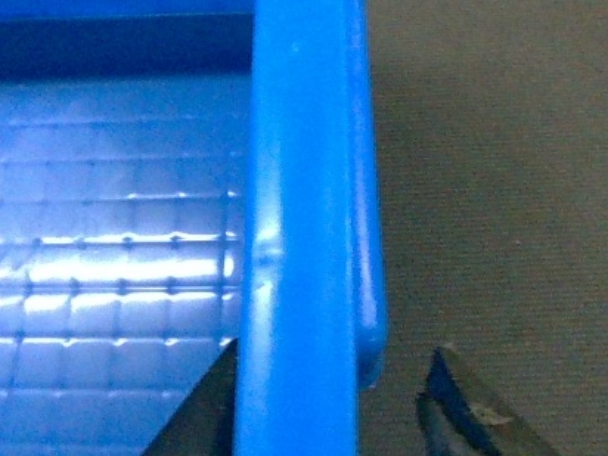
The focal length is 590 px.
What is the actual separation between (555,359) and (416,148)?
0.11 meters

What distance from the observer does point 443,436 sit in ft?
0.28

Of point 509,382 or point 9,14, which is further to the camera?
point 9,14

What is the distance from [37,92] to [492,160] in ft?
0.73

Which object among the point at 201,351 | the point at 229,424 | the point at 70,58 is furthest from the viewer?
the point at 70,58

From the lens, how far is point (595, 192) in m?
0.27

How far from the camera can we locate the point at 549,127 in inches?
11.39

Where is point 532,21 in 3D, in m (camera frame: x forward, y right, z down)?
(0.320, 0.121, -0.110)

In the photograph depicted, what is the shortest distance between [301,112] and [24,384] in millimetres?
197

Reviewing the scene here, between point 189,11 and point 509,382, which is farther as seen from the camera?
point 189,11

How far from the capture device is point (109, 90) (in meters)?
0.29

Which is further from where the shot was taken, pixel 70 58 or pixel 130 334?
pixel 70 58

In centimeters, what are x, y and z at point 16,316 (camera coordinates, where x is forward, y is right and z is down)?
(24.1, -12.0, 3.7)

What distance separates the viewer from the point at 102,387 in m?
0.23

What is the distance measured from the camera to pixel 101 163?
0.27 metres

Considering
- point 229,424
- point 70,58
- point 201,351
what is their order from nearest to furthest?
point 229,424 < point 201,351 < point 70,58

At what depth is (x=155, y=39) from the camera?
0.29m

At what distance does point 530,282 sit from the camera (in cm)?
25.5

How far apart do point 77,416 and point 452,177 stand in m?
0.19

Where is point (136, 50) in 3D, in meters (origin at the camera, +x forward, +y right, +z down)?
(0.293, -0.084, -0.089)

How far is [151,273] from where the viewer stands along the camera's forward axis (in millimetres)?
249

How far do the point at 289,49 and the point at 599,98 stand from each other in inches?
10.04

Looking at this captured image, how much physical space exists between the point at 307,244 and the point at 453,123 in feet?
0.75
